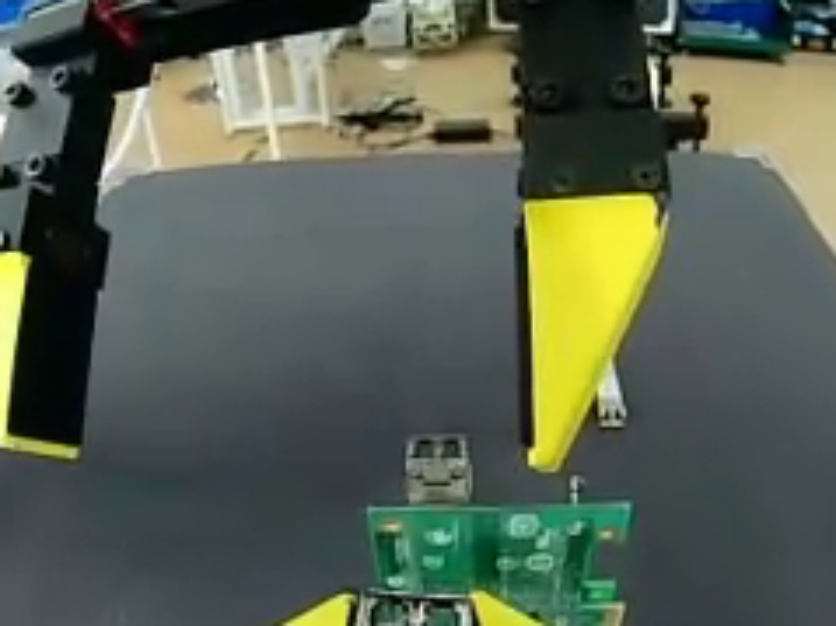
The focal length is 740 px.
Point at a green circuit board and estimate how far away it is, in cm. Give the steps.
Pixel: (529, 554)
Edge pixels: (376, 575), (599, 575)
Size in pixels = 599 - 376 = 223 px
True size ~ 6.1 cm
Depth = focal length * true size / size in pixels = 740 * 6.1 / 223 = 20.2 cm
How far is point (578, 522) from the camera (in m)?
0.181
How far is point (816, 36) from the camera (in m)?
3.280
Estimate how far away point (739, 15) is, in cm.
320.8
